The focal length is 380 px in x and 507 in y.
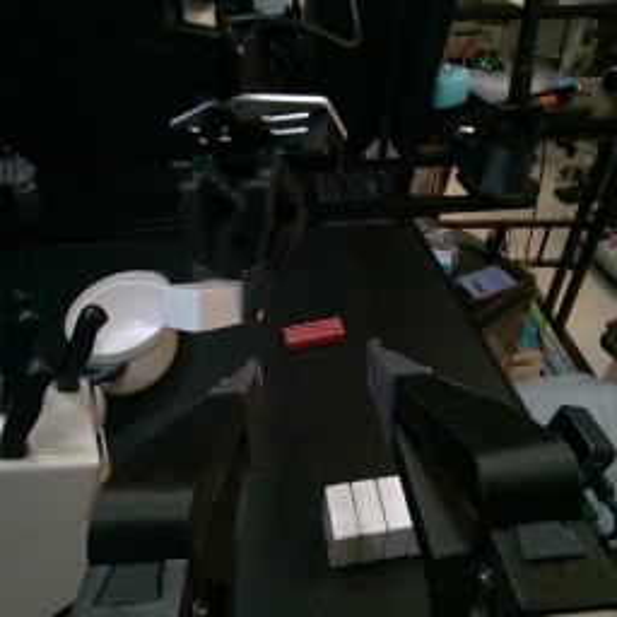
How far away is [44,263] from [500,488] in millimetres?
751

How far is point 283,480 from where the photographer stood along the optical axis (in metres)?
0.401

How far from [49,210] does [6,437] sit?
0.646 meters

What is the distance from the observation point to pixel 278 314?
56.8 cm

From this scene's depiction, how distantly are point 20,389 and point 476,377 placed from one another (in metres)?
0.478

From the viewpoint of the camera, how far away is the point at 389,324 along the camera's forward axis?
561 mm

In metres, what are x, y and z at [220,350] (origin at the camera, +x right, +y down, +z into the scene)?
(-0.122, 0.041, 0.518)

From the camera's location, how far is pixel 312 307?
581 mm

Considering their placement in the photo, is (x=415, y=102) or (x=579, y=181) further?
(x=579, y=181)

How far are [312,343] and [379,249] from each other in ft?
0.770

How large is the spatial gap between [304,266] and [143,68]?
1.586ft

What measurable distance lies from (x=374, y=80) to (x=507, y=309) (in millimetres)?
575

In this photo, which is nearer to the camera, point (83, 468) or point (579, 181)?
point (83, 468)

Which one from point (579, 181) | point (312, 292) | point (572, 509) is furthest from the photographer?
point (579, 181)

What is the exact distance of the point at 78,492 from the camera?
26.4cm

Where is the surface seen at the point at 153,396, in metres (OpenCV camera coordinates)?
(-0.194, 0.079, 0.466)

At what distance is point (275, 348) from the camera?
52.5 cm

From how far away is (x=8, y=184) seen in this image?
76.0 cm

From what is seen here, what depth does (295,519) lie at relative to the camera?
1.231 ft

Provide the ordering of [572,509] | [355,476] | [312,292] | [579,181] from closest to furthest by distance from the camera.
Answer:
[572,509] < [355,476] < [312,292] < [579,181]

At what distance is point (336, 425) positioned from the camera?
0.447 meters

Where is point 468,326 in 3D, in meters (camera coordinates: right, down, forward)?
(0.236, 0.017, 0.559)
